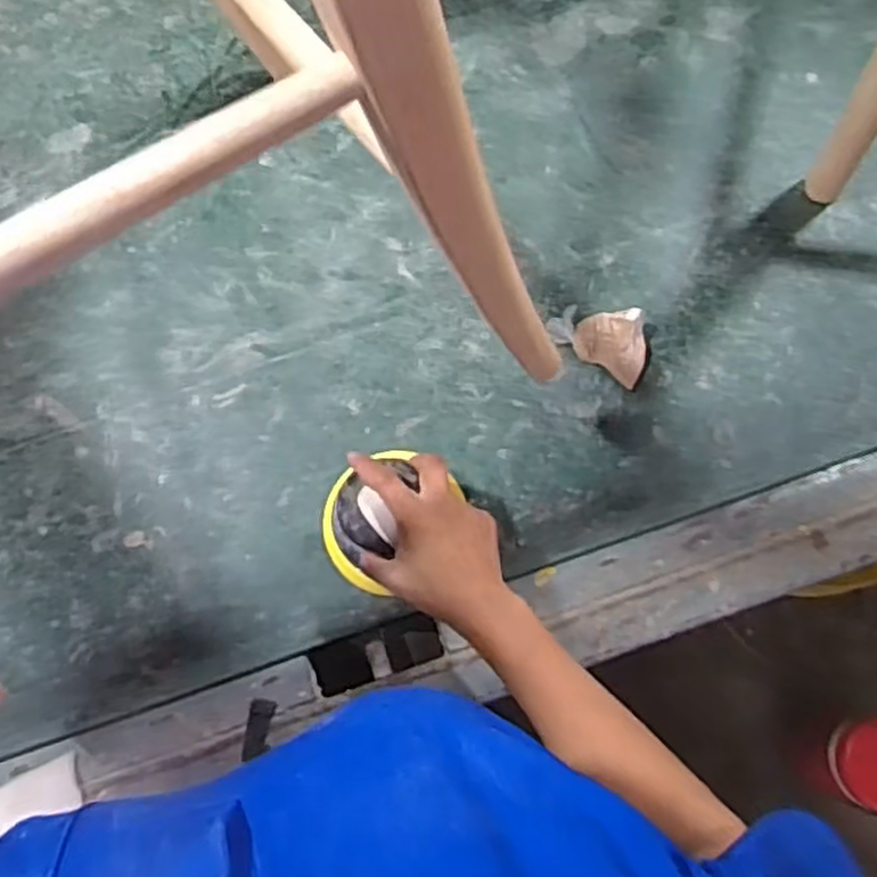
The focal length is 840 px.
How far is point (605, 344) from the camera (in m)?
0.724
